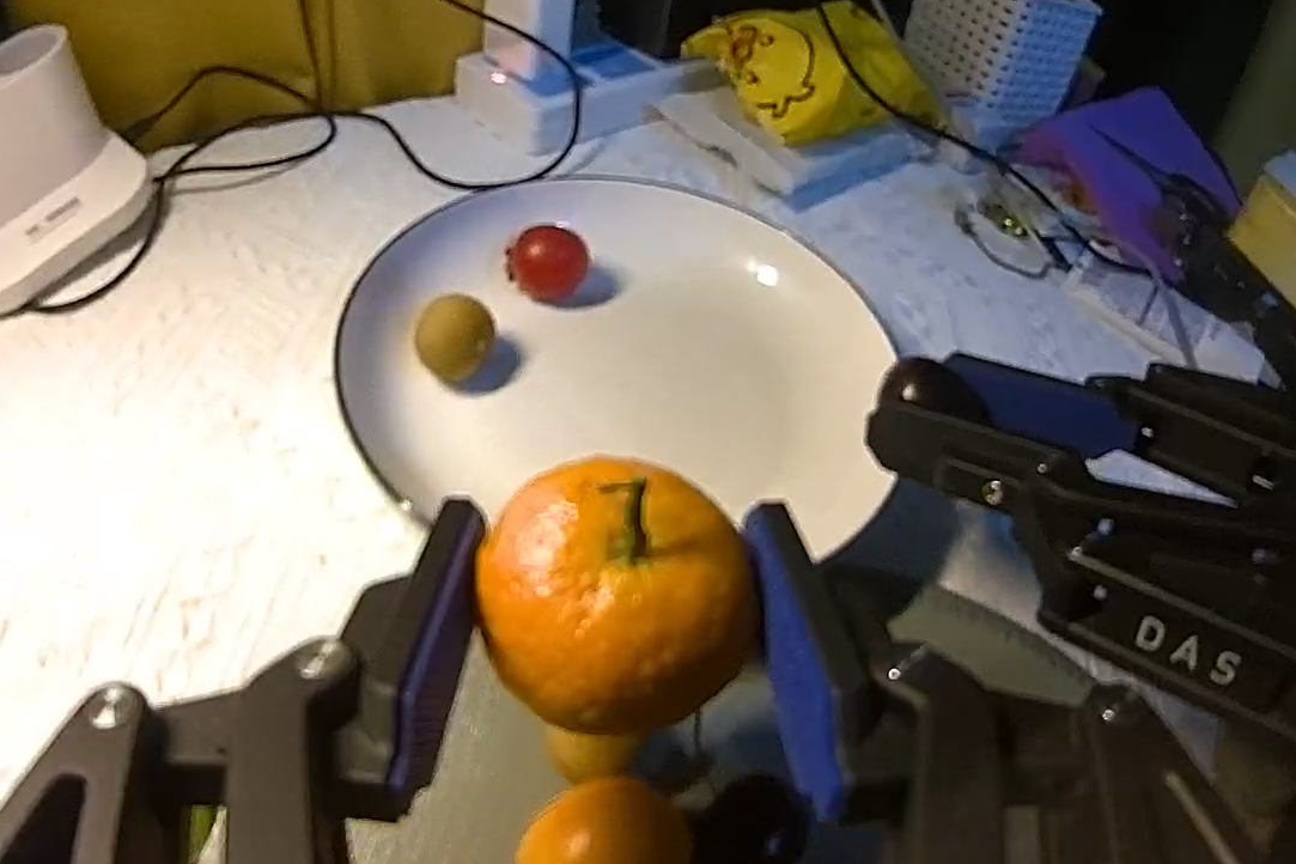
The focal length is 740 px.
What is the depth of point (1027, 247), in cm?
35.0
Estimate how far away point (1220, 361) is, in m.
0.27
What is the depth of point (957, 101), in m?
0.40
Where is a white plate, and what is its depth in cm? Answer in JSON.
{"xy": [717, 352], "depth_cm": 25.7}
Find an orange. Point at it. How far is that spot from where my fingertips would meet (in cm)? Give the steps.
Where the fingertips would meet: pixel (608, 530), depth ~ 13.1 cm
Orange: pixel (610, 573), depth ~ 9.4 cm
Forward = object depth - fingertip depth = 9.4 - 13.1 = -3.7 cm
Right of the fingertips ~ 0.0 cm
Down from the fingertips ~ -0.4 cm
Total distance = sqrt(forward**2 + right**2 + down**2) = sqrt((-3.7)**2 + 0.0**2 + (-0.4)**2) = 3.7 cm
